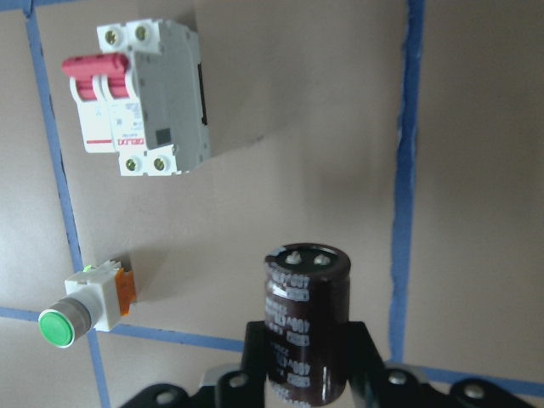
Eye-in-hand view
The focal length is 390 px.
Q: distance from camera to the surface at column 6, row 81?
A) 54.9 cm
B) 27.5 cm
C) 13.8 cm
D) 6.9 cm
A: B)
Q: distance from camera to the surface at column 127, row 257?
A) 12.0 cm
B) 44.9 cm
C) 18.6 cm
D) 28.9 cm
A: D)
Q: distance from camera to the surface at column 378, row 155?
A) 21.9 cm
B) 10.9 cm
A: A)
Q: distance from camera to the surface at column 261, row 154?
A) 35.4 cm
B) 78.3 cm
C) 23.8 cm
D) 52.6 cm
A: C)
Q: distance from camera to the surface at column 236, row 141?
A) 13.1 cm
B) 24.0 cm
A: B)
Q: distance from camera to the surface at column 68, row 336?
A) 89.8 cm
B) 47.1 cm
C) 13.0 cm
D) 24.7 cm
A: D)
